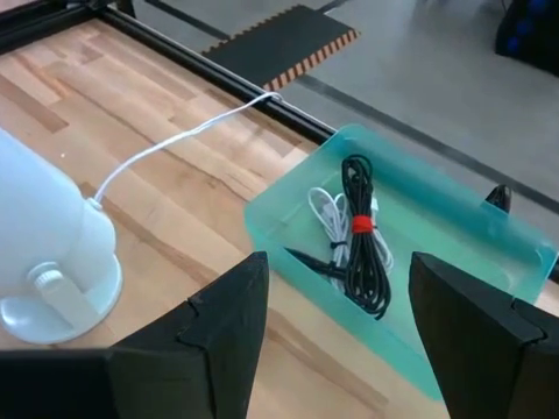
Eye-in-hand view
Which way should the end effector shift to line up with the bin @ (499, 249), left or right?
right

What is the depth value of the bin @ (499, 249) in inches?
~16 in

